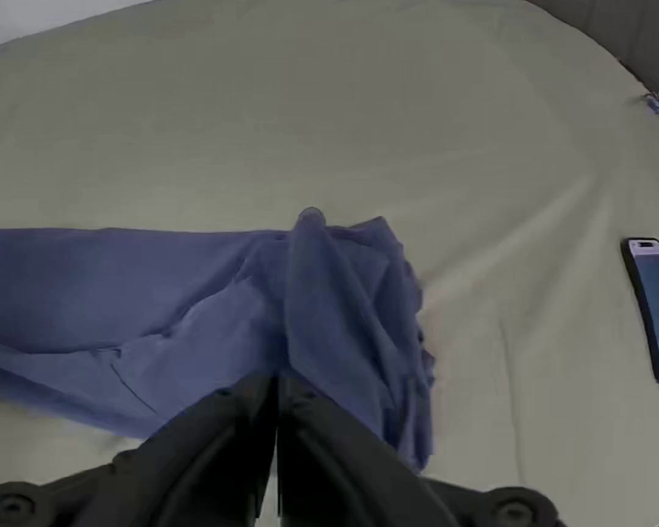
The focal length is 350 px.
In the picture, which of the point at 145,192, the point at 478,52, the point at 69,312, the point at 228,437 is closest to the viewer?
the point at 228,437

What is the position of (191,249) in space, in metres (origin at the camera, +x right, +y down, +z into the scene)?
(-0.106, -0.009, 0.251)

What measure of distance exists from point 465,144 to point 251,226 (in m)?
0.238

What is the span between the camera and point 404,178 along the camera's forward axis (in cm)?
31.1

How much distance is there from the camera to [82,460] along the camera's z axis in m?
0.173

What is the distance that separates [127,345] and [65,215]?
16.8cm

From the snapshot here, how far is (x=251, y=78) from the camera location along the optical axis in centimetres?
39.7

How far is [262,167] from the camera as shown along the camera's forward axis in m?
0.311

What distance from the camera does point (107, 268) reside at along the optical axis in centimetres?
23.9

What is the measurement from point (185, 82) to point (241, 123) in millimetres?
142

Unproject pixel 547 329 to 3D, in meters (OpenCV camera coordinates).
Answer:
(0.173, 0.055, 0.243)

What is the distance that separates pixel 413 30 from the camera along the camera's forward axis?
1.625ft

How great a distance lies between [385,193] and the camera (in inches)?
11.83

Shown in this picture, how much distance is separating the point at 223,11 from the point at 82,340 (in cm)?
68.6

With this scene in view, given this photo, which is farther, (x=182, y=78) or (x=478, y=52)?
(x=478, y=52)

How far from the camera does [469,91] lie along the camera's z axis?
39.4cm

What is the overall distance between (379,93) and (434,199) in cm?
17.2

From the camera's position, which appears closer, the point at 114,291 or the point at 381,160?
the point at 114,291

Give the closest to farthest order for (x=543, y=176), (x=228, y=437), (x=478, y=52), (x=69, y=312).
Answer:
(x=228, y=437)
(x=69, y=312)
(x=543, y=176)
(x=478, y=52)

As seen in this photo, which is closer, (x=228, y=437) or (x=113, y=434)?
(x=228, y=437)

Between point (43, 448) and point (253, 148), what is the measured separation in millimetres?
326

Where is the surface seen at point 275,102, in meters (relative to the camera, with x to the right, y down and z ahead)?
(-0.059, -0.186, 0.368)

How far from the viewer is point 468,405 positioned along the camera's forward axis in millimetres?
217
